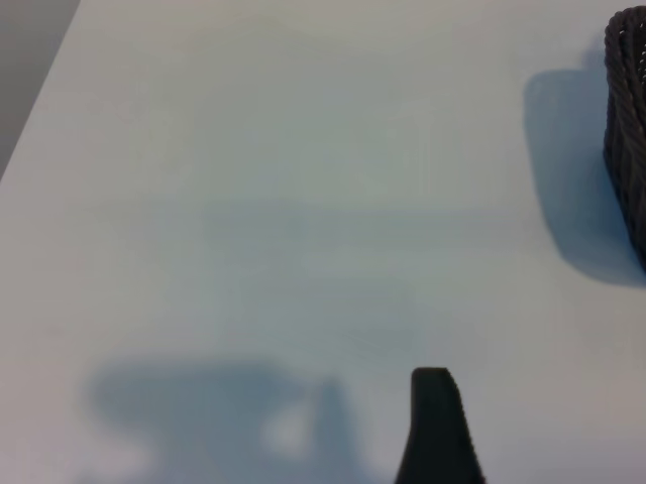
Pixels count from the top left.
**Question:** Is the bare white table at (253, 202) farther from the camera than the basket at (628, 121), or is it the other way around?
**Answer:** bare white table

